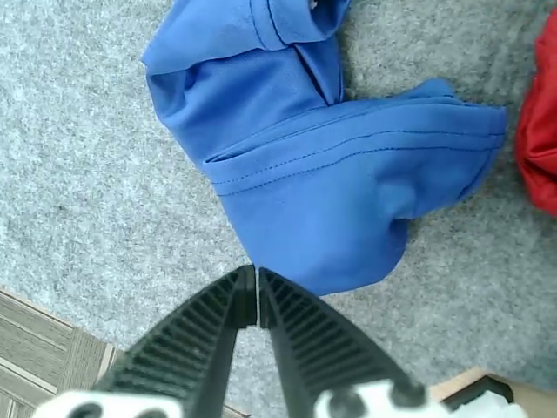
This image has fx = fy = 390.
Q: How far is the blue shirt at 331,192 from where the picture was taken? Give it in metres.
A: About 0.174 metres.
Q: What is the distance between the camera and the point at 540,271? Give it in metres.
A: Its depth is about 0.200 metres.
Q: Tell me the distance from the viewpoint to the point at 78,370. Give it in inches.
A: Roughly 44.5 inches from the viewpoint.
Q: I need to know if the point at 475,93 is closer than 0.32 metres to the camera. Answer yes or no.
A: yes
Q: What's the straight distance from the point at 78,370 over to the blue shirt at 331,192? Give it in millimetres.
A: Close to 1217 millimetres.
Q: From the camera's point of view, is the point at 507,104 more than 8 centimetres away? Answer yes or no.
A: yes
